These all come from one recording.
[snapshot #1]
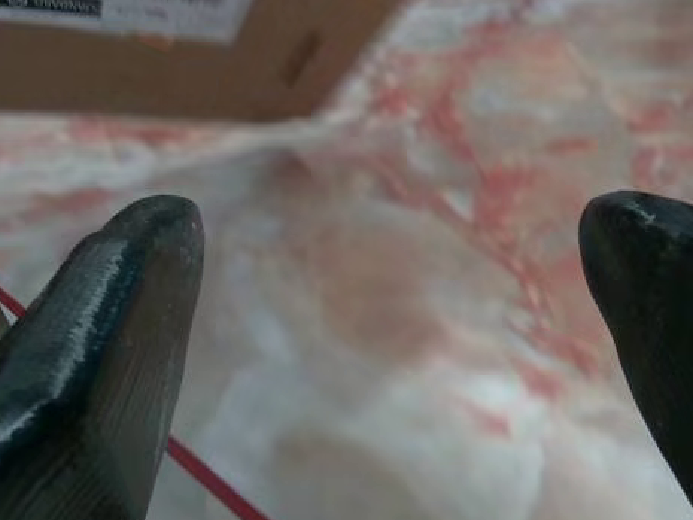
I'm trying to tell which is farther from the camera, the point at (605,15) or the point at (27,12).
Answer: The point at (605,15), by depth.
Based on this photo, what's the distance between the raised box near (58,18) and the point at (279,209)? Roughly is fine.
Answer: Somewhere around 13 cm.
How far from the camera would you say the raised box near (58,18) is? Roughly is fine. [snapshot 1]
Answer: About 21 cm.
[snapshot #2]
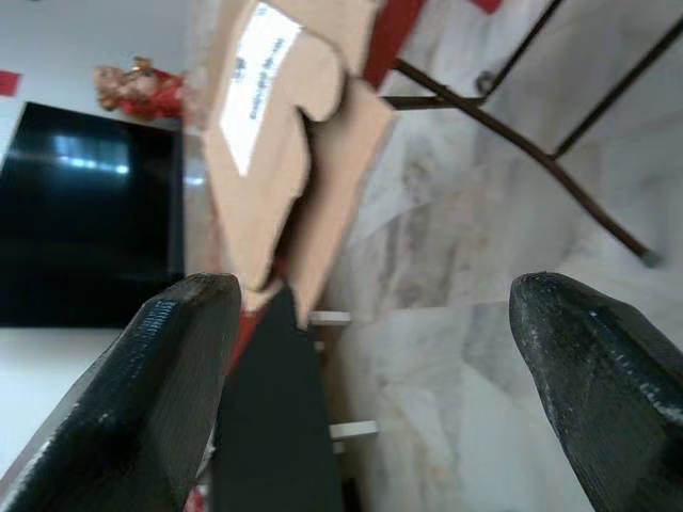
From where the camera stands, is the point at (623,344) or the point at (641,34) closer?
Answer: The point at (623,344) is closer.
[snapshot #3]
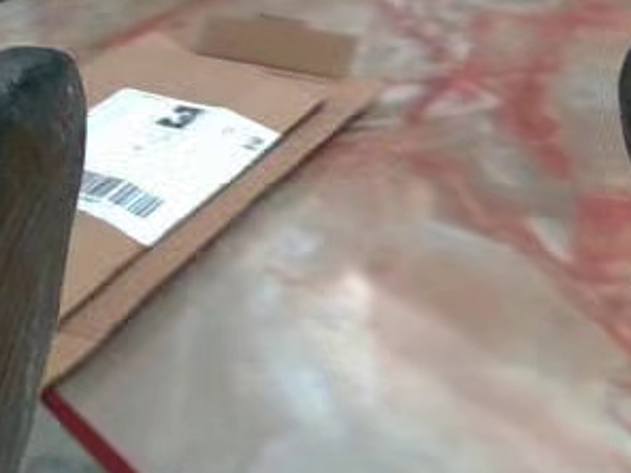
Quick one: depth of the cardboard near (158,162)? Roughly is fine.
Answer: I'd say 36 cm.
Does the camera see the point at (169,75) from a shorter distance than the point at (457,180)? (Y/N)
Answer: N
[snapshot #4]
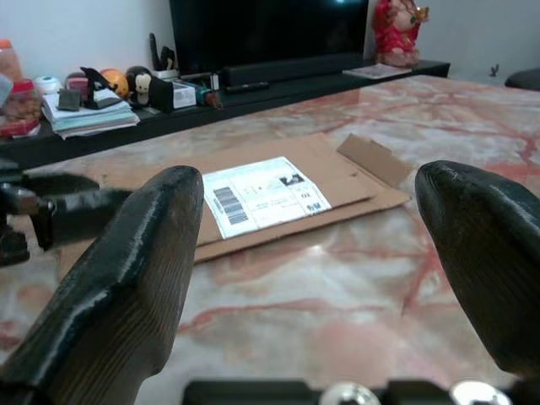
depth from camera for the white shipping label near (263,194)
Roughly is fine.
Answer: Around 31 cm.
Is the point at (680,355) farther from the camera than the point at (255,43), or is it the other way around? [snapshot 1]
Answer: The point at (255,43) is further away.
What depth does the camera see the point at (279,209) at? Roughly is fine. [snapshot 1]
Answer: I'd estimate 30 cm.
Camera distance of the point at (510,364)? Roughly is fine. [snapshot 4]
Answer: About 7 cm from the camera.
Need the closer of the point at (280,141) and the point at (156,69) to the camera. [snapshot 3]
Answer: The point at (280,141) is closest.
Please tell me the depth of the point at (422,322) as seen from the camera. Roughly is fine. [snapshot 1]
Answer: I'd say 22 cm.
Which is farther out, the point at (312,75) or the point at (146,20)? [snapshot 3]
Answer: It would be the point at (146,20).
